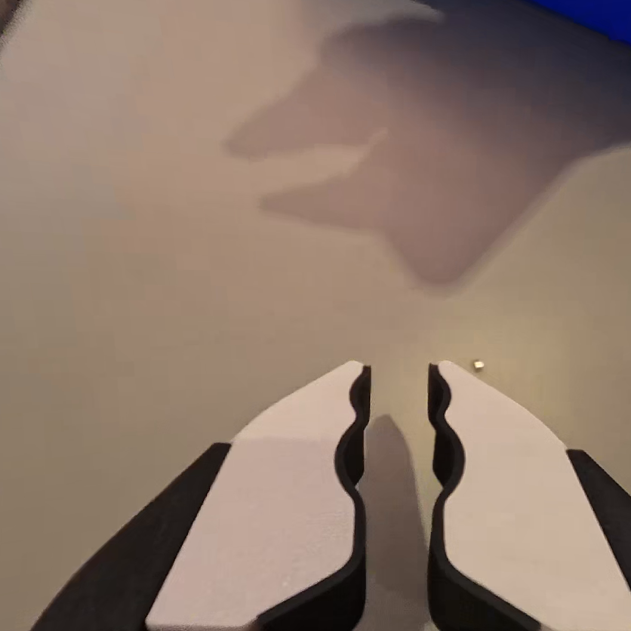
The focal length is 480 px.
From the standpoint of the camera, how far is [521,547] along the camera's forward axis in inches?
2.55

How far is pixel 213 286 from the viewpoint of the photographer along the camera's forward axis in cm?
24.5

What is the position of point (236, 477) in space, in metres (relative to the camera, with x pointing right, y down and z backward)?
(-0.013, 0.030, -0.087)

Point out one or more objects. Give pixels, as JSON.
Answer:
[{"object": "tiny silver nut", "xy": [477, 365]}]

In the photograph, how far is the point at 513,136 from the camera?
24.4 centimetres

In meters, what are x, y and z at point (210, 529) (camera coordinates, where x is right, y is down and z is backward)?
(-0.016, 0.035, -0.076)

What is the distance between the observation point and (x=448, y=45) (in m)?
0.264

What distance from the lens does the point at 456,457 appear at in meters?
0.087

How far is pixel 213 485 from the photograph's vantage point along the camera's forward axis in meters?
0.086

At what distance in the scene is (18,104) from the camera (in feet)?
0.943

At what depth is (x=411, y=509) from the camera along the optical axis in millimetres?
200
